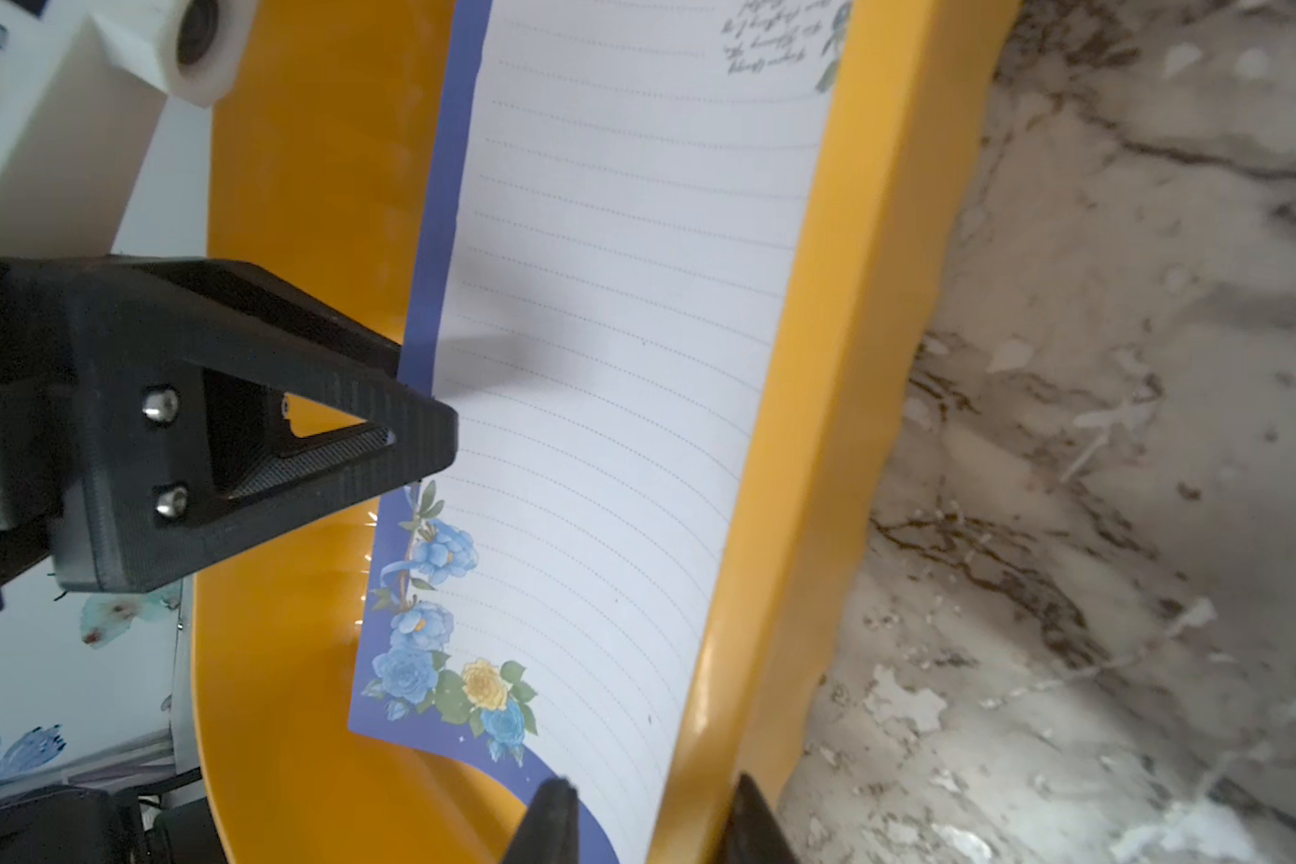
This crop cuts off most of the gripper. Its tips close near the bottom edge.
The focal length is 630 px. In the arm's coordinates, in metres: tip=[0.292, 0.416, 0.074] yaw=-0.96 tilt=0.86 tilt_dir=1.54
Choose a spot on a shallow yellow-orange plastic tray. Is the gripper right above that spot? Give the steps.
Shallow yellow-orange plastic tray: pixel (364, 830)
Spot straight below the gripper: (828, 701)
Error right in the image ≈ -0.174 m
Error up in the image ≈ -0.082 m
Image right, in the arm's axes = (cos(yaw), sin(yaw)) = (cos(-0.96), sin(-0.96)) = (0.574, -0.819)
Image up, in the arm's axes = (-sin(yaw), cos(yaw)) = (0.819, 0.574)
Move = error right × image right + error up × image up = -0.174 × (0.574, -0.819) + (-0.082) × (0.819, 0.574) = (-0.167, 0.095) m
Goal = tip + move = (0.292, 0.416) + (-0.167, 0.095) = (0.125, 0.511) m
Length of the move = √((-0.167)² + 0.095²) = 0.192 m
Lined up (within 0.02 m)? 0.192 ≥ 0.02, so no
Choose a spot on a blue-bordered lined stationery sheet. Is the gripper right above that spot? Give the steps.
Blue-bordered lined stationery sheet: pixel (650, 27)
Spot straight below the gripper: (828, 701)
Error right in the image ≈ -0.036 m
Error up in the image ≈ 0.150 m
Image right, in the arm's axes = (cos(yaw), sin(yaw)) = (cos(-0.96), sin(-0.96)) = (0.574, -0.819)
Image up, in the arm's axes = (-sin(yaw), cos(yaw)) = (0.819, 0.574)
Move = error right × image right + error up × image up = -0.036 × (0.574, -0.819) + 0.150 × (0.819, 0.574) = (0.102, 0.116) m
Goal = tip + move = (0.292, 0.416) + (0.102, 0.116) = (0.394, 0.532) m
Length of the move = √(0.102² + 0.116²) = 0.154 m
Lined up (within 0.02 m)? 0.154 ≥ 0.02, so no
